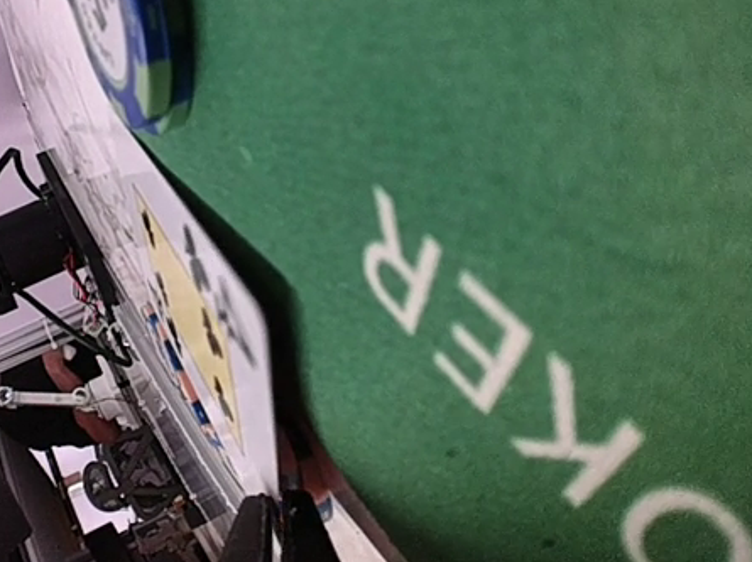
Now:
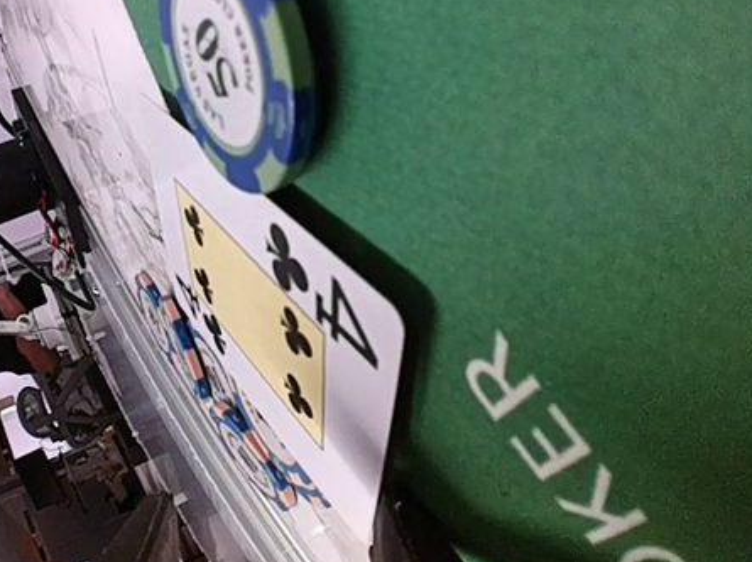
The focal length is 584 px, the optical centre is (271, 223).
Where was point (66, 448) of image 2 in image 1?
[135, 520]
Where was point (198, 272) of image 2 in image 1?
[157, 276]
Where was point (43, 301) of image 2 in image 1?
[98, 373]
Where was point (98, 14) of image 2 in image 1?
[65, 33]
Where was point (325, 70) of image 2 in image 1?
out of view
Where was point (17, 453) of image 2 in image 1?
[87, 528]
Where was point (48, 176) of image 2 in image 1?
[72, 233]
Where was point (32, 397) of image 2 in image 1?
[98, 471]
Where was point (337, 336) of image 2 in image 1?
moved
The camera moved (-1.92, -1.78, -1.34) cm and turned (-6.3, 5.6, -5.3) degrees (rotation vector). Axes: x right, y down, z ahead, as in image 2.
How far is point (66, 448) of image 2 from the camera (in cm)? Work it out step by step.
Same point in image 1: (135, 520)
Lens distortion: too large to triangulate
Depth ≈ 296.5 cm
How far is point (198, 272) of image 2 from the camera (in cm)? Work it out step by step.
Same point in image 1: (157, 276)
Lens distortion: small
With the camera's turn undone = (157, 276) rotated by (6.3, -5.6, 5.3) degrees = (95, 199)
Disparity in x = 95 - 198 = -103 px
Pixels from centre = 95 - 271 = -176 px
Depth = (focal length · move right - pixels from centre · move ahead) / disparity = (584 · (-1.92) - (-176) · (-1.34)) / (-103) = (-1121.28 - 235.84) / (-103) = -1357.12 / (-103) = 13.2 cm
